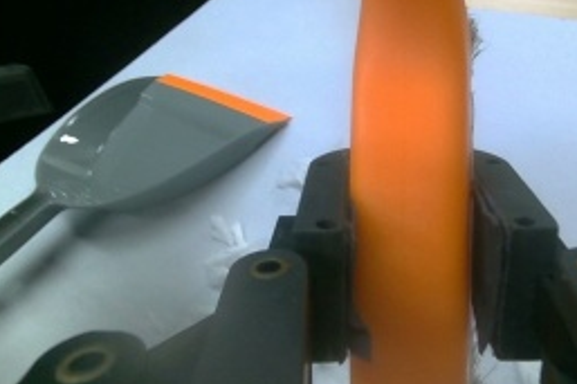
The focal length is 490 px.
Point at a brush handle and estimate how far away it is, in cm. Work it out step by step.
Location: (414, 185)
Edges: (351, 161), (470, 161)
Apparent size = 470 − 351 = 119 px
Real size ≈ 2.2 cm
Depth = focal length × real size / apparent size = 490 × 2.2 / 119 = 9.1 cm
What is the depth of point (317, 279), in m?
0.077
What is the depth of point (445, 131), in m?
0.085
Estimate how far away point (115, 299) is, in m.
0.295
